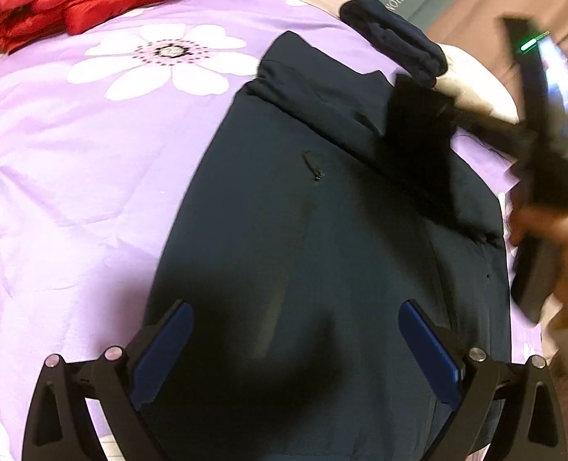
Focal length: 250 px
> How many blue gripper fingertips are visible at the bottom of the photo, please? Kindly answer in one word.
Two
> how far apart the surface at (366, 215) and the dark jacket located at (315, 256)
3.1 inches
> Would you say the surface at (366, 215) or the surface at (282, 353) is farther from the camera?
The surface at (366, 215)
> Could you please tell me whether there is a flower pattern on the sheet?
Yes, the sheet has a flower pattern.
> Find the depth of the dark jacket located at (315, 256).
7.4 inches
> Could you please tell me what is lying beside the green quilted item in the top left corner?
The quilted item is red, not green.
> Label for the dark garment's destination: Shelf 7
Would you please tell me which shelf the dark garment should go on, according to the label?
Shelf 7
